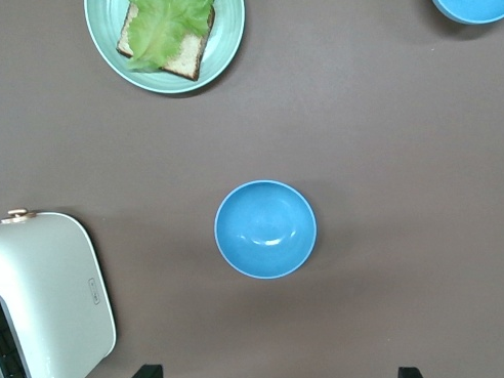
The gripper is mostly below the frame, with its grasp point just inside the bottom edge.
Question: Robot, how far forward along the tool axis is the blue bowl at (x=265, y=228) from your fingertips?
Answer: Roughly 411 millimetres

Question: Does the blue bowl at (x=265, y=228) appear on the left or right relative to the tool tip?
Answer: Left

